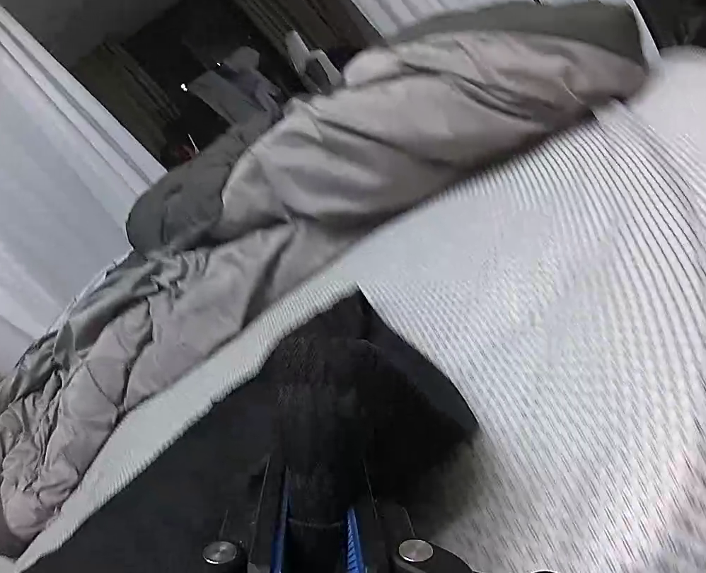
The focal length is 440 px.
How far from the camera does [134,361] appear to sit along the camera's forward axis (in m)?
0.739

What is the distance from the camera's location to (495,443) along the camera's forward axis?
22.2 centimetres

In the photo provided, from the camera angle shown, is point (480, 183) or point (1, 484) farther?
point (1, 484)

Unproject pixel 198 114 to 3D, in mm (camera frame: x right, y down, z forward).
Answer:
(-1168, -1393, 3123)

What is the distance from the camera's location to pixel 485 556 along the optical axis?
6.55 inches

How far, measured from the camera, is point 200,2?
289.3cm

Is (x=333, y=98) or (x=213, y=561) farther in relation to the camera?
(x=333, y=98)

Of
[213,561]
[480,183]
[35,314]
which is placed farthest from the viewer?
[35,314]

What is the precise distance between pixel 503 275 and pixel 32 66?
1.771 m

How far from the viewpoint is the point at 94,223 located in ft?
4.938

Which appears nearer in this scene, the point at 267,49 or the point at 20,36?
the point at 20,36

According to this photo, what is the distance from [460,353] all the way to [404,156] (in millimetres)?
326

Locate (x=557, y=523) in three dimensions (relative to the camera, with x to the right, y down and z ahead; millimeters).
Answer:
(94, 100, 159)

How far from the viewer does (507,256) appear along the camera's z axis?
0.359 m

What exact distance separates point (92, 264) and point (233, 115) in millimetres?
1806

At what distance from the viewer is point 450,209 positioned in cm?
51.3

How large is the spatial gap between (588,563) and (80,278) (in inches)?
74.44

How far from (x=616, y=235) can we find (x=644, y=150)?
5.19 inches

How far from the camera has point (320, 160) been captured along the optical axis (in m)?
0.597

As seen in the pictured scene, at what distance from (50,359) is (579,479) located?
106.8 cm

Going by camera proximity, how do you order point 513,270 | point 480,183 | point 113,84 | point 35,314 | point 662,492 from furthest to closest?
point 113,84, point 35,314, point 480,183, point 513,270, point 662,492

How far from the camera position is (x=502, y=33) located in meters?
0.467

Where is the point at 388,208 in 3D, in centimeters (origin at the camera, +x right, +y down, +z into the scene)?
(5.0, -10.9, 59.9)
